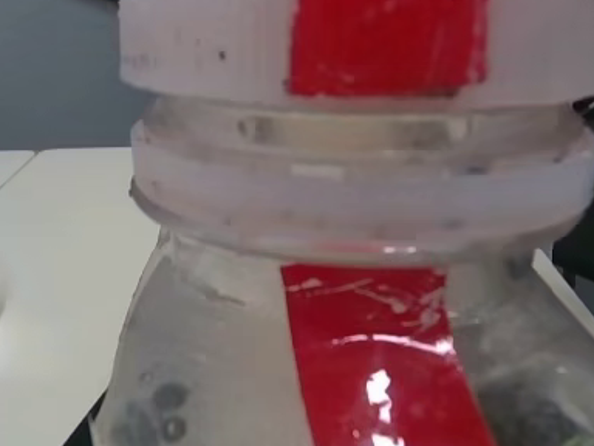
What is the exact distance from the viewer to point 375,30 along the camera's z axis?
5.9 cm

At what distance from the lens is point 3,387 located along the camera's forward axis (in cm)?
26.6

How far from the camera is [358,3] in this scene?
59mm

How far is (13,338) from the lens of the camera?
302 millimetres

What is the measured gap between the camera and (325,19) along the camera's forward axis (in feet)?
0.196
